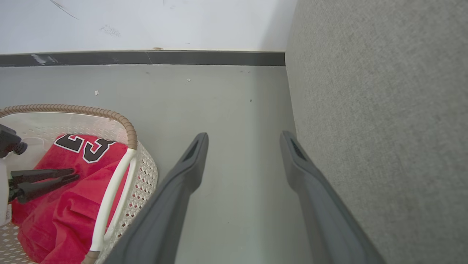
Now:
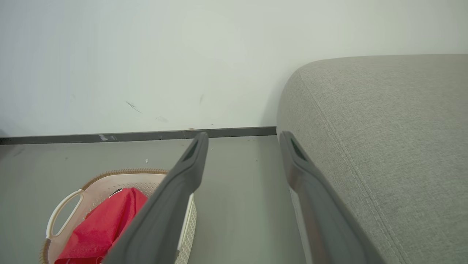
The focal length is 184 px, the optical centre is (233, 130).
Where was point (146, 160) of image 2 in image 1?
[96, 93]
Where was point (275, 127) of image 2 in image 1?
[283, 54]
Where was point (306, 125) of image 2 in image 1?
[379, 20]
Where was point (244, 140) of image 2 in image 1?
[234, 72]
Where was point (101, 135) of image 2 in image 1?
[35, 56]
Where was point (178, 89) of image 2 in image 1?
out of view
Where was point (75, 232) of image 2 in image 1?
out of view
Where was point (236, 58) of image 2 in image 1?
out of view
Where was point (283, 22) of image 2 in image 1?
out of view
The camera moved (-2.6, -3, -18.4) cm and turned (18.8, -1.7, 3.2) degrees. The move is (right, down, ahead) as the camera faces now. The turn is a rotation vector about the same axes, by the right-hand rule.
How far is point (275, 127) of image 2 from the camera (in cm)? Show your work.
Same point in image 1: (283, 54)
Lens distortion: small
Without the rotation = (283, 54) rotated by (-18.8, 1.7, -3.2) degrees = (282, 115)
Disparity in y = 115 - 127 = -12 px
Pixels from centre = 115 - 130 = -15 px
Depth = (focal length · move down - pixels from centre · move ahead) / disparity = (184 · (-3) - (-15) · (-18.4)) / (-12) = (-552 - 276) / (-12) = -828 / (-12) = 69.0 cm
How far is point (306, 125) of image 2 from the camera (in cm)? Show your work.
Same point in image 1: (379, 20)
Lens distortion: too large to triangulate
Depth by eye ≈ 32.3 cm
